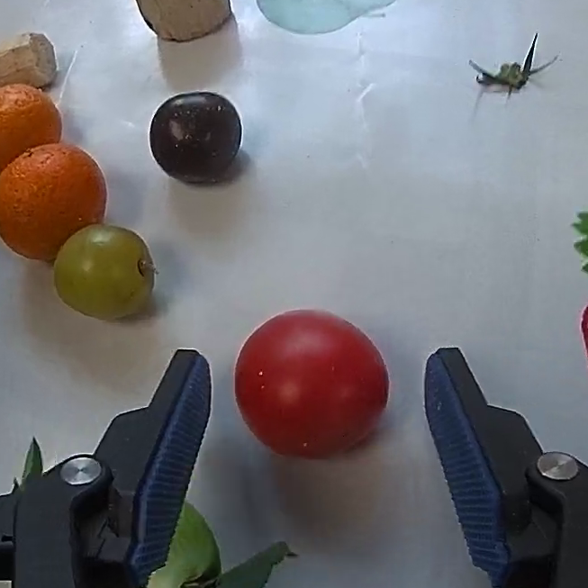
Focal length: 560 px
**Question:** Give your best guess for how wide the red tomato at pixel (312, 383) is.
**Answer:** 3.1 cm

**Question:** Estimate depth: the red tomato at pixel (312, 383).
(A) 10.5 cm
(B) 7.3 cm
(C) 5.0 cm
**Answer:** (A) 10.5 cm

